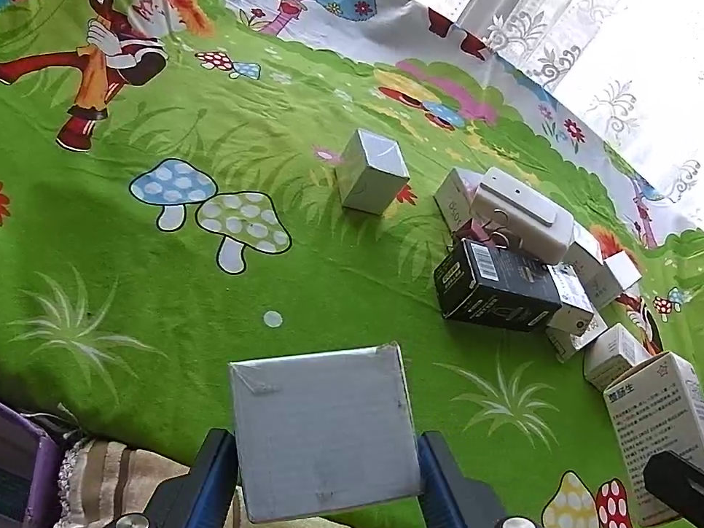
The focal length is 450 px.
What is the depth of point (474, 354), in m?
0.281
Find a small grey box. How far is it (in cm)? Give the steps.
Position in the image: (324, 424)
Edge pixels: (237, 443), (412, 421)
Span in pixels = sqrt((412 - 237)^2 + (443 - 421)^2) = 176 px
Actual span: about 4.3 cm
Depth = focal length * actual span / span in pixels = 450 * 4.3 / 176 = 11.0 cm
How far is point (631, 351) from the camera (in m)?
0.299
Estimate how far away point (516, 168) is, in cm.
46.6
